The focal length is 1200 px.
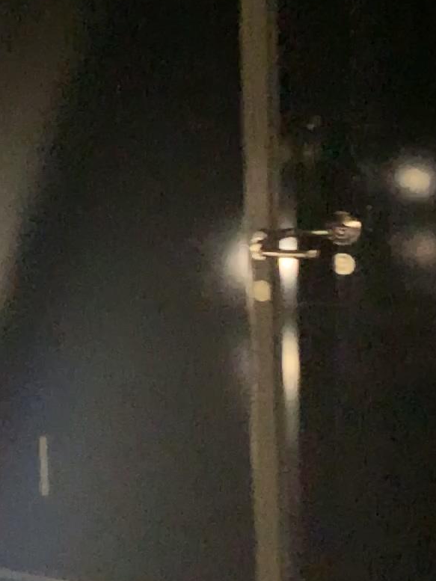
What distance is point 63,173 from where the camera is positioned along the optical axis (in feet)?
9.96

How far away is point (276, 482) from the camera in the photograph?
2.99 metres

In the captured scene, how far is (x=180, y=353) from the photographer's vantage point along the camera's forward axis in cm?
303

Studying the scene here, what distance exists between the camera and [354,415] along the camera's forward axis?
9.51 ft

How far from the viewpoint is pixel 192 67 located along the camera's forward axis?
2.84 metres

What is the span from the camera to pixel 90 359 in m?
3.13

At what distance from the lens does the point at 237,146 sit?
283 centimetres

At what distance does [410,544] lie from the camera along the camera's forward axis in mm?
2899

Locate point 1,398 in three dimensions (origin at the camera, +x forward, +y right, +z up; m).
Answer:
(3.25, -0.58, -0.29)

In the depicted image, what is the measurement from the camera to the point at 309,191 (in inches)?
110
